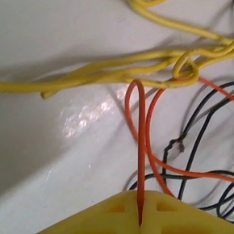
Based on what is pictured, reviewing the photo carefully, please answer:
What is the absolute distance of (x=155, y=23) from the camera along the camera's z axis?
122 millimetres

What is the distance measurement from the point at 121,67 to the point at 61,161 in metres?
0.041

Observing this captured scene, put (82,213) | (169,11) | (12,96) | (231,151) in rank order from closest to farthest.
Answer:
1. (82,213)
2. (12,96)
3. (169,11)
4. (231,151)

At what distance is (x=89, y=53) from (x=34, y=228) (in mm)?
65

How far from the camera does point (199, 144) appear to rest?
0.498 feet

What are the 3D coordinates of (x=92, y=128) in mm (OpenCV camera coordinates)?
(-9, 4, 120)

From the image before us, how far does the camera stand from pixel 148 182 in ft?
0.458

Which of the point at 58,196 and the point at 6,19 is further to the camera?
the point at 58,196

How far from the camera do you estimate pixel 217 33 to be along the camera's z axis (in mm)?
140

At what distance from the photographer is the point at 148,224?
0.073 m

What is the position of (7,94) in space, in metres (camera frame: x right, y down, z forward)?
(-0.034, -0.007, 0.101)

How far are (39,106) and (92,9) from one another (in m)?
0.037

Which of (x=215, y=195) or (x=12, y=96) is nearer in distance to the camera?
(x=12, y=96)

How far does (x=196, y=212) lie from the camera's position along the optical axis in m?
0.078

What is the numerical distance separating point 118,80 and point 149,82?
1.4 cm

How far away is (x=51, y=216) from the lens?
0.393 feet

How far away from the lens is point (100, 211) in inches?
3.17

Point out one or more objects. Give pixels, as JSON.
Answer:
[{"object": "yellow strands", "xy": [200, 51]}, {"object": "orange cable", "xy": [139, 139]}]
